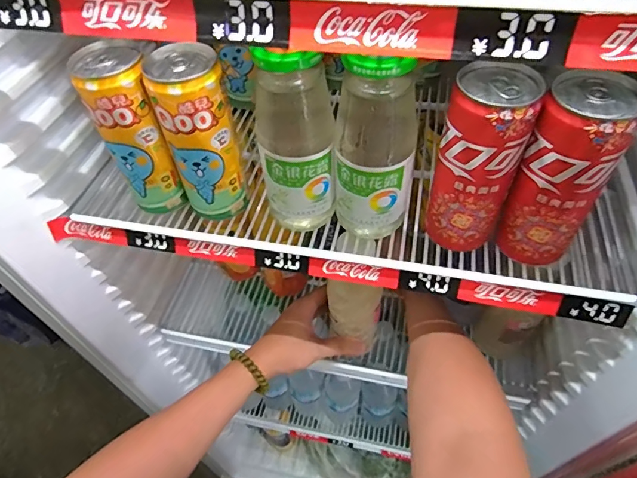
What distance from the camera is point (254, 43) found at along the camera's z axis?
220 millimetres

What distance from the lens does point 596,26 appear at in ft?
0.61

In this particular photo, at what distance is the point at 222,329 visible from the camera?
0.76 metres

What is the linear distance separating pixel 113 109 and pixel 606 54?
0.31 metres

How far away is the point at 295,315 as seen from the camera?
54.1cm

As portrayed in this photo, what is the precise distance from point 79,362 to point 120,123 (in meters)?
1.71

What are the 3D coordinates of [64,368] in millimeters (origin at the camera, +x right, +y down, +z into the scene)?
(-1003, 511, 1732)

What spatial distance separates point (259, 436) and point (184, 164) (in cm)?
99.1

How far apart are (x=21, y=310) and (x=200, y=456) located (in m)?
1.50

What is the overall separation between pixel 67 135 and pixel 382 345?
554mm

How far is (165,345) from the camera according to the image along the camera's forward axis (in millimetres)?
659

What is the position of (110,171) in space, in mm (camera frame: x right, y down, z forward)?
(-226, -74, 476)

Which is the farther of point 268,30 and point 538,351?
point 538,351

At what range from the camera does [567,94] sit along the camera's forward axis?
0.893 ft

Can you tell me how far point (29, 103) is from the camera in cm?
37.7

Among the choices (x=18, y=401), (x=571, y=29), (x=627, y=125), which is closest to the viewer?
(x=571, y=29)

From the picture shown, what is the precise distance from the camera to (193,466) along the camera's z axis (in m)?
0.44

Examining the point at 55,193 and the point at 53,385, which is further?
the point at 53,385

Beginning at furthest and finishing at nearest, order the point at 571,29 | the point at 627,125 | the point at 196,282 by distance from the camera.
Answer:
the point at 196,282
the point at 627,125
the point at 571,29

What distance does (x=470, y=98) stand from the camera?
0.28m

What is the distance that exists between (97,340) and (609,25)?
569 mm

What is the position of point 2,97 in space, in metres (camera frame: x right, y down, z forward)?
(-0.242, -0.108, 0.335)

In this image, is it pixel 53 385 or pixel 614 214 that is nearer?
pixel 614 214
